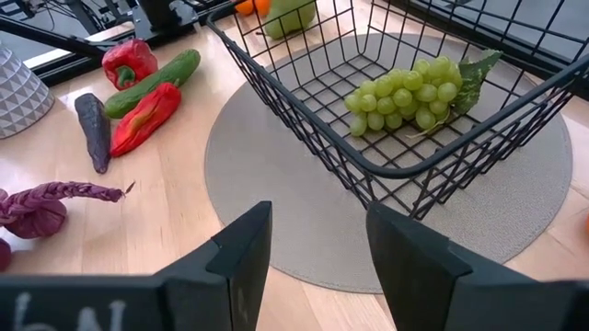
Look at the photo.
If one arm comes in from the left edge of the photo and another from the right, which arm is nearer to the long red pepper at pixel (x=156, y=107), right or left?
Left
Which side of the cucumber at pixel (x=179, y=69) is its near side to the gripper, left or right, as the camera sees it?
Right
